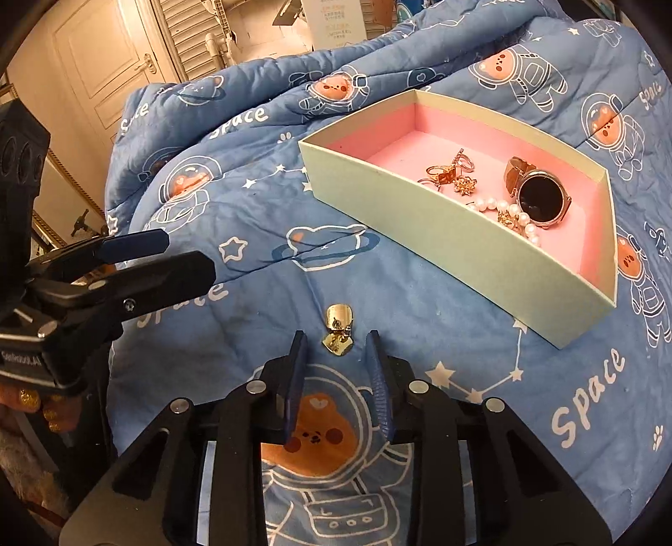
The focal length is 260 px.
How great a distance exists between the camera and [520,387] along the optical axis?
90 millimetres

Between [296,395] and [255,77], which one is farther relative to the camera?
[255,77]

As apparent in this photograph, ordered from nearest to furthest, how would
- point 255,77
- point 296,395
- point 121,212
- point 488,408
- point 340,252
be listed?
point 488,408 → point 296,395 → point 340,252 → point 255,77 → point 121,212

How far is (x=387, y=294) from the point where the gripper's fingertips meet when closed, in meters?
0.036

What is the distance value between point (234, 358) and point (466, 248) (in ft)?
0.419

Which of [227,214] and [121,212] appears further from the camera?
[121,212]

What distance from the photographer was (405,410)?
0.228ft

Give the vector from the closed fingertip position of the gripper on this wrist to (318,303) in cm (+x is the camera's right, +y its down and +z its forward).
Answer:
(-1.0, -1.9, 0.7)

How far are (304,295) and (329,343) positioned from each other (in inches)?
1.27

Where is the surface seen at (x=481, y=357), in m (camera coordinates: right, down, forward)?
(0.070, 0.041, 0.104)

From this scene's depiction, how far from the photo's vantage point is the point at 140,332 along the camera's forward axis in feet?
0.438

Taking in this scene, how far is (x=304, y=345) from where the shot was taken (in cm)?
11.3

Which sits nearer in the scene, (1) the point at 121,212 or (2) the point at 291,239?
(2) the point at 291,239

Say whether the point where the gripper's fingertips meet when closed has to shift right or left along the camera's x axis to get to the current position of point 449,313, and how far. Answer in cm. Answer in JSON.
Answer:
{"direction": "right", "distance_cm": 5.6}

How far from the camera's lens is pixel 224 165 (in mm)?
222

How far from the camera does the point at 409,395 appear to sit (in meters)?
0.073

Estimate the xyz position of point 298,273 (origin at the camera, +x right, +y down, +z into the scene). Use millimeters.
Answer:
(-21, 2, 150)

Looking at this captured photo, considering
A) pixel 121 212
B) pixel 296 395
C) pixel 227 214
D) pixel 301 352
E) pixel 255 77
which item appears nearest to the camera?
pixel 296 395

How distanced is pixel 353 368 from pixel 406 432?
52 mm

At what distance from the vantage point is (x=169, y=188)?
0.715 feet

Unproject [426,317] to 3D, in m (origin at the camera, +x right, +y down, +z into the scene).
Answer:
(0.045, 0.023, 0.122)

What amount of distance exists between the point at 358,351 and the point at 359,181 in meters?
0.090

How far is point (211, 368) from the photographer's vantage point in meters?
0.118

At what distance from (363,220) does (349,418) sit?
117mm

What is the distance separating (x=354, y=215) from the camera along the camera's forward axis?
16.5cm

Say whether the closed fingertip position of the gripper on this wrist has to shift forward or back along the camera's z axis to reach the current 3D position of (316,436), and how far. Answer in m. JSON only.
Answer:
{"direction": "back", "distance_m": 0.036}

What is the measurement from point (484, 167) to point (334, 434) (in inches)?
8.78
